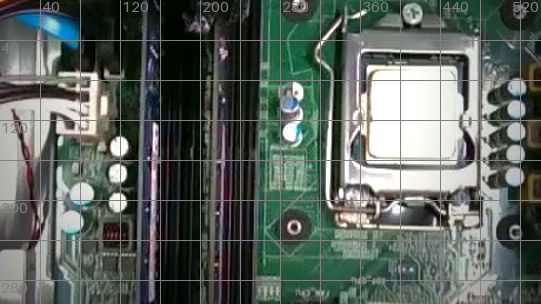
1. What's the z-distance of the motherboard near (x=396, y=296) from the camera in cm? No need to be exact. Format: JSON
{"value_cm": 19}
